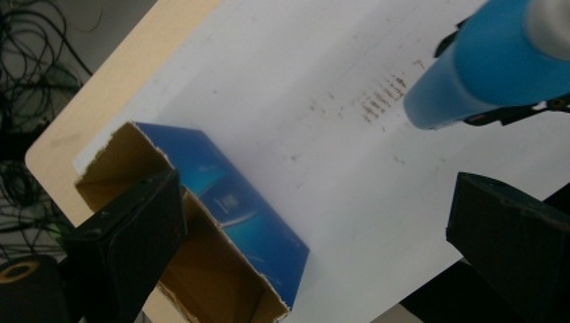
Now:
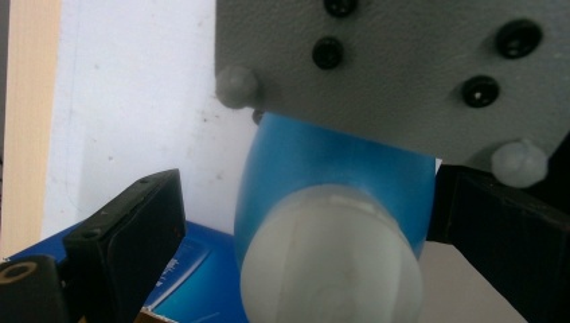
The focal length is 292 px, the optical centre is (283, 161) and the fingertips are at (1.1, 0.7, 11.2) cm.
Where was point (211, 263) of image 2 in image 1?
[259, 221]
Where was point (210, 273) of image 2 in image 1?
[257, 230]
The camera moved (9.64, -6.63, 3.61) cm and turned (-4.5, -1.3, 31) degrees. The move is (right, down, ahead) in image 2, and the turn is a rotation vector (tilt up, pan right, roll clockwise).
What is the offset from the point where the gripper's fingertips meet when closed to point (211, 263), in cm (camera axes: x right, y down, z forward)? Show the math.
Match in image 1: (259, 221)
Lens distortion: small
Without the rotation = (259, 221) rotated by (4.5, 1.3, -31) degrees = (293, 200)
Parallax in x = 293 - 211 = 82 px
Pixels from centre = 293 - 283 = 10 px
Depth = (focal length * move right - pixels from centre * move ahead) / parallax = (292 * 9.64 - 10 * 3.61) / 82 = (2814.88 - 36.1) / 82 = 2778.78 / 82 = 33.9 cm
Right of the camera = (x - centre x) * depth / focal length = (211 - 283) * 33.9 / 292 = -8.4 cm
Down from the camera = (y - centre y) * depth / focal length = (263 - 161) * 33.9 / 292 = 11.8 cm
Offset = (right, down, depth) - fingertips = (-8.4, 11.8, 33.9) - (1.1, 0.7, 11.2) = (-9.5, 11.1, 22.7) cm
If I closed now, would that point be between the fingertips? no
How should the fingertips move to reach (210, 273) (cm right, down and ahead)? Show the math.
Match in image 1: (257, 230)
Lens distortion: small
Without the rotation = (257, 230) rotated by (4.5, 1.3, -31) degrees = (296, 209)
Parallax in x = 296 - 210 = 86 px
Pixels from centre = 296 - 283 = 13 px
Depth = (focal length * move right - pixels from centre * move ahead) / parallax = (292 * 9.64 - 13 * 3.61) / 86 = (2814.88 - 46.93) / 86 = 2767.95 / 86 = 32.2 cm
Right of the camera = (x - centre x) * depth / focal length = (210 - 283) * 32.2 / 292 = -8.1 cm
Down from the camera = (y - centre y) * depth / focal length = (273 - 161) * 32.2 / 292 = 12.4 cm
Offset = (right, down, depth) - fingertips = (-8.1, 12.4, 32.2) - (1.1, 0.7, 11.2) = (-9.2, 11.7, 21.0) cm
If I closed now, would that point be between the fingertips? no
